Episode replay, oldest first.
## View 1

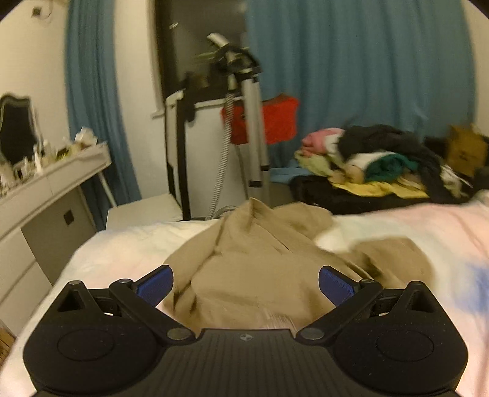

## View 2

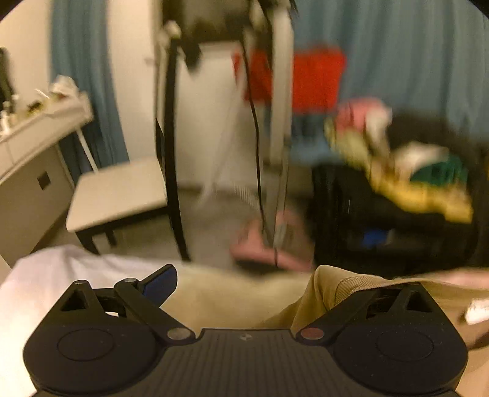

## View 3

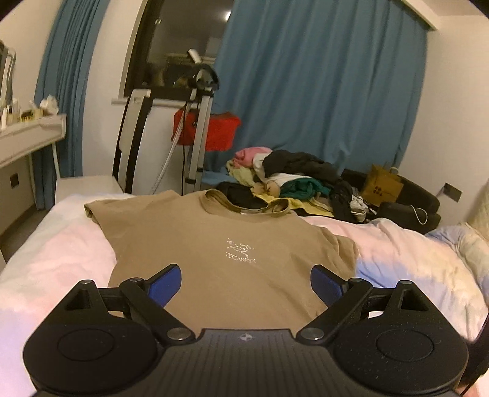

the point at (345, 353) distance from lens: 0.049 m
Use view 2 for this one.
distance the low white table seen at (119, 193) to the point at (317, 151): 0.738 m
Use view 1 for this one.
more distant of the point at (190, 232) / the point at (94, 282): The point at (190, 232)
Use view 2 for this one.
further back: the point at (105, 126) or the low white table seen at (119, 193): The point at (105, 126)
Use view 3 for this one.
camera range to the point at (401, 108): 1.508 m
